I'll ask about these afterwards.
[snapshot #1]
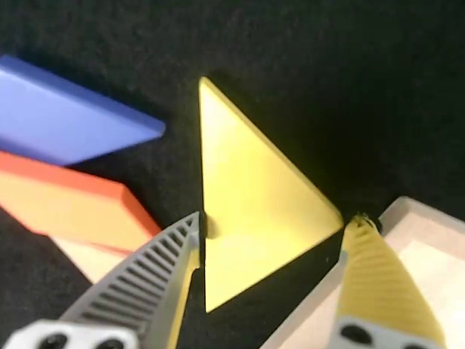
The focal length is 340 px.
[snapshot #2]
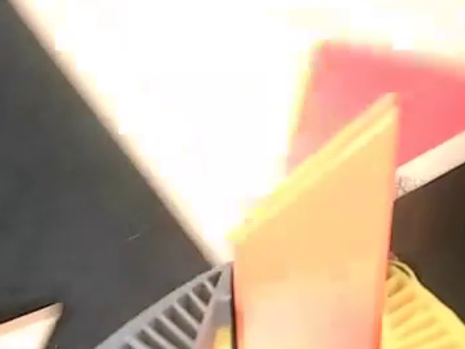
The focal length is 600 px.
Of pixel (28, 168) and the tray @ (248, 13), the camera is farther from pixel (28, 168).
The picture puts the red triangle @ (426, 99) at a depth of 18 cm.
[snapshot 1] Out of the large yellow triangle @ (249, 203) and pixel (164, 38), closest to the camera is pixel (164, 38).
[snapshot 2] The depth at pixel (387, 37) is 17 cm.
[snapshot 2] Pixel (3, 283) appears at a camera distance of 23 cm.
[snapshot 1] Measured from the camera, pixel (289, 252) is 13 cm away.
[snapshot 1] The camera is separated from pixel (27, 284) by 14 cm.
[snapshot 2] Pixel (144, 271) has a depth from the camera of 22 cm.
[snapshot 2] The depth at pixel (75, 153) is 20 cm.
